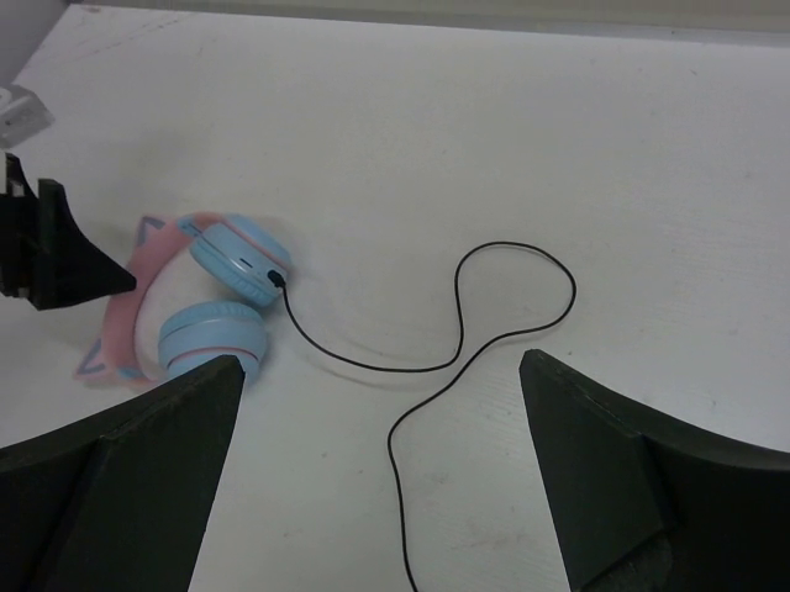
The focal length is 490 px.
- To carry the headphones located at [228, 246] over to the cat ear located at [91, 369], should the arm head toward the right side of the frame?
(A) yes
(B) no
- B
- Poking the cat ear located at [91, 369] so it drifts toward the headphones located at [228, 246]: right or left side, as the camera sees it?
(A) right
(B) left
- B
